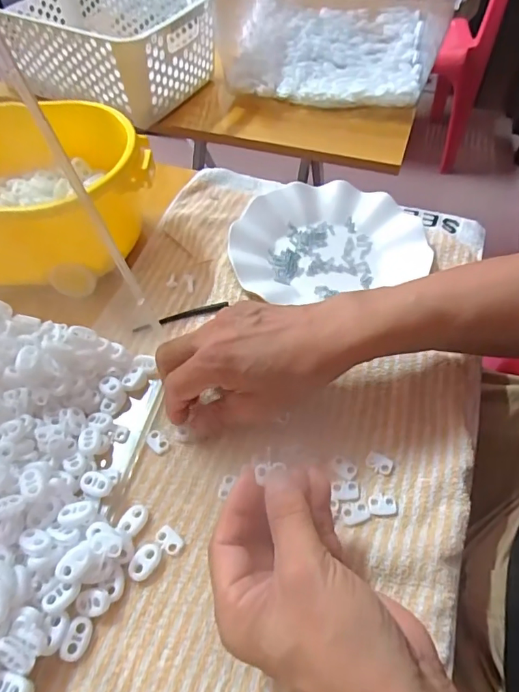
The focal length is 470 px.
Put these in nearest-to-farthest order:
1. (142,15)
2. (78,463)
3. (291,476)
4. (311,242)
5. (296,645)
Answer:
(296,645) < (291,476) < (78,463) < (311,242) < (142,15)

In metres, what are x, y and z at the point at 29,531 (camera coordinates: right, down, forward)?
(-0.139, 0.112, 0.287)

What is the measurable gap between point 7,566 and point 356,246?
0.384 metres

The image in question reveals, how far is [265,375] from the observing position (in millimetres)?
299

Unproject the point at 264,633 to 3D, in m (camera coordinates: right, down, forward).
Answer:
(0.002, 0.133, 0.220)

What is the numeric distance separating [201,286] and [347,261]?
0.143 m

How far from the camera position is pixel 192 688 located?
263 millimetres

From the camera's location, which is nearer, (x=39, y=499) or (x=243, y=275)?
(x=39, y=499)

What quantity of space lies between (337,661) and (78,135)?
480 mm

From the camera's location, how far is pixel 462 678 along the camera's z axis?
0.333 metres

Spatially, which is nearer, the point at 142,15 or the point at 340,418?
the point at 340,418

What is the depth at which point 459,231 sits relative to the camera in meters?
0.488

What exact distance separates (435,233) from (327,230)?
0.365 feet

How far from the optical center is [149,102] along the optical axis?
59.4 centimetres

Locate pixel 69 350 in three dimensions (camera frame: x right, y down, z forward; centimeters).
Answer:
(-14.0, 0.3, 34.9)

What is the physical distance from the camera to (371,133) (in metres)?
0.621

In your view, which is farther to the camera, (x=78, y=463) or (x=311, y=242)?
(x=311, y=242)

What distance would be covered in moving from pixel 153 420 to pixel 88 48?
0.457 metres

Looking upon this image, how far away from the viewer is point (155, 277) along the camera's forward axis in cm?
44.3

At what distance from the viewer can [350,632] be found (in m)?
0.198

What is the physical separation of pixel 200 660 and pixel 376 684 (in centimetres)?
12.2

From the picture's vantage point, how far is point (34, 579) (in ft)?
0.908

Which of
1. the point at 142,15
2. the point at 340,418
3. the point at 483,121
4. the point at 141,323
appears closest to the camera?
the point at 340,418
